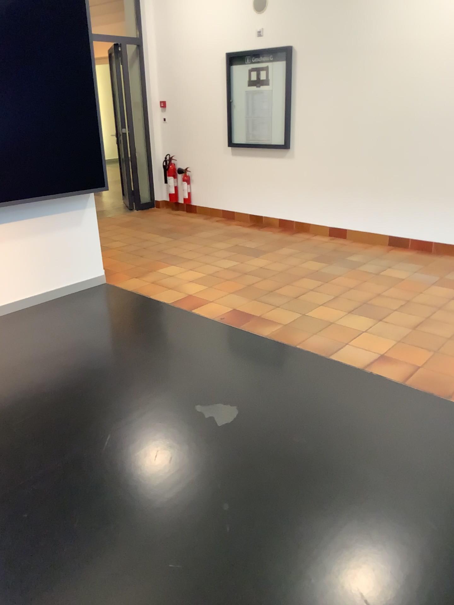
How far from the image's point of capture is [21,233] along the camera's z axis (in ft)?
12.8

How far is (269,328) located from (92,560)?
213 centimetres

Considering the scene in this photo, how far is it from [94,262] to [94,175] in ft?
2.77

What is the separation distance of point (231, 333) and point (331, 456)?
142 cm

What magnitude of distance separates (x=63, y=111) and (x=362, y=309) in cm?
271

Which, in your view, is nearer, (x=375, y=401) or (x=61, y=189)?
(x=375, y=401)

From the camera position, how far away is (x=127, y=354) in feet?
10.7

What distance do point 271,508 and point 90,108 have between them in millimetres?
3204

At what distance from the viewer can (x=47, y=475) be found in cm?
221

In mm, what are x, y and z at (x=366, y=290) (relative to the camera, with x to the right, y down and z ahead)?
(1193, -44, 4258)

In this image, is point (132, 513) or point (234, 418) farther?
point (234, 418)

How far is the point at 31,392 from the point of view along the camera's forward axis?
285 cm

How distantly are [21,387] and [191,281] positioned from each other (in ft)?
6.54

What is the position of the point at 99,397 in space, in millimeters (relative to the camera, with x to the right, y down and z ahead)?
(-705, 563, 2789)

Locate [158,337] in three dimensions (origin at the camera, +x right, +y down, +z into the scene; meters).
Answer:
(-0.47, 0.29, 3.49)

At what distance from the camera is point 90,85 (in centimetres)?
381

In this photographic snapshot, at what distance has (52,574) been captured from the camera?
5.69 ft

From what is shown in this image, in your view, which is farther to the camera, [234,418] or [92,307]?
[92,307]

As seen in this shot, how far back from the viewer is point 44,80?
3559 mm

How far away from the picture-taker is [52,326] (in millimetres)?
3711

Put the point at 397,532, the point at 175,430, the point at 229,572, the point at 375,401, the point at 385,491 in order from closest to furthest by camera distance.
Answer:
the point at 229,572
the point at 397,532
the point at 385,491
the point at 175,430
the point at 375,401

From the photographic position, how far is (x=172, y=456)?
2305 millimetres

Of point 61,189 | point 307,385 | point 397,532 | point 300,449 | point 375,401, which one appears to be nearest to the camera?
point 397,532
